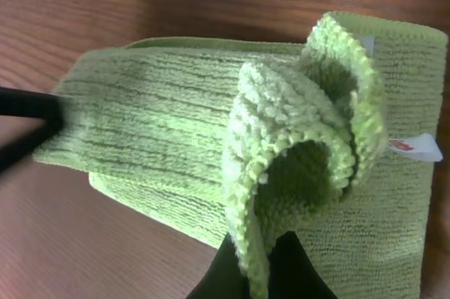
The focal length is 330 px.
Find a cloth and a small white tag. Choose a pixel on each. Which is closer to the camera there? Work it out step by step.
Cloth: at (264, 119), depth: about 7.3 cm
Small white tag: at (417, 148), depth: about 11.6 cm
Depths: 7.3 < 11.6
Closer to the camera: cloth
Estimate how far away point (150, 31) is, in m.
0.220
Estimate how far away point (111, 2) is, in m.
0.242
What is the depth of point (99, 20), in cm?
24.8
